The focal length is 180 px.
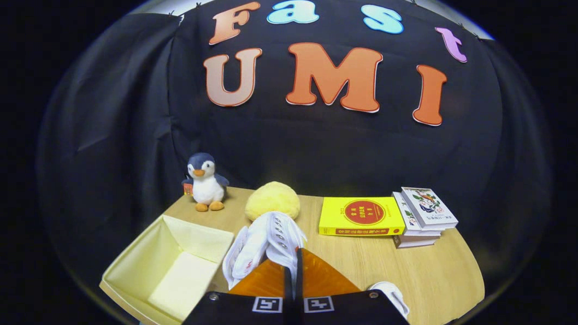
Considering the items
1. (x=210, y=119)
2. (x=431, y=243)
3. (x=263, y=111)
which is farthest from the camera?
(x=210, y=119)

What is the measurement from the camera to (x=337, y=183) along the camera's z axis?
760 millimetres

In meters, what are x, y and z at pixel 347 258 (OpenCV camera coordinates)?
(0.158, 0.291, 0.397)

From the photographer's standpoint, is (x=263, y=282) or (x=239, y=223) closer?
(x=263, y=282)

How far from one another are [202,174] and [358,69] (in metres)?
0.705

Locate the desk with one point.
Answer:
[429, 278]

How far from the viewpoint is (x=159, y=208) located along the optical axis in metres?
0.833

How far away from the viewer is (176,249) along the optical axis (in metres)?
0.337

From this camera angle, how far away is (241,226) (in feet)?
1.680

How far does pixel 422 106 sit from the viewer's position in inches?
21.55

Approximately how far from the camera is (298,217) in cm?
57.7

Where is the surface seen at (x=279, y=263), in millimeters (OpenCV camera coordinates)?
(-7, 84, 111)

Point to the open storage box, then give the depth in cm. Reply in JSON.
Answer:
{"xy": [170, 267], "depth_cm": 29.7}

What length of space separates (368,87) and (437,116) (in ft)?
1.117

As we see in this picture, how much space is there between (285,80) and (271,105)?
0.136 meters

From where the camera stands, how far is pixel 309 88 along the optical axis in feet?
2.083

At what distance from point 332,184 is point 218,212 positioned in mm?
490

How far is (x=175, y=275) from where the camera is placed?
11.07 inches

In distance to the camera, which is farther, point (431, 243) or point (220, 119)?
point (220, 119)
